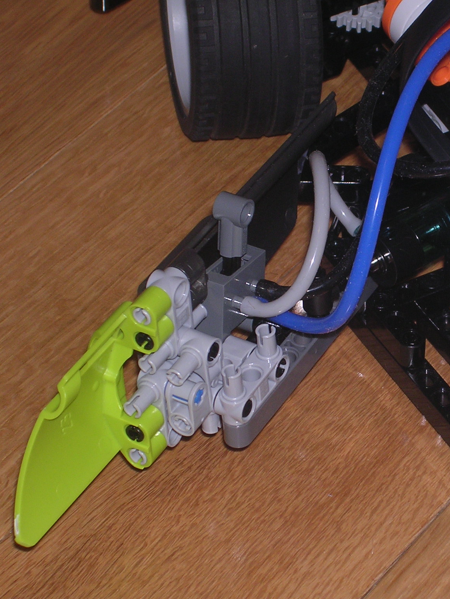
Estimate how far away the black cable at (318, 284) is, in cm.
69.4
